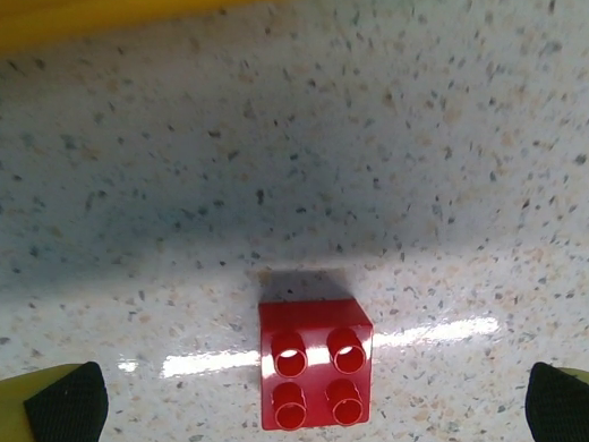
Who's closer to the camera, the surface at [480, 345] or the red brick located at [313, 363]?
red brick located at [313, 363]
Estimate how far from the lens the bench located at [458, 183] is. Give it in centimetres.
13.7
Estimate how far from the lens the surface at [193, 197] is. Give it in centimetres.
12.9
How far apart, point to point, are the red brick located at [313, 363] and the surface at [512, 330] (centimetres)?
7.5
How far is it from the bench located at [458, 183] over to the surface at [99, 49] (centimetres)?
11.0
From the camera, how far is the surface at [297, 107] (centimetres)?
12.7
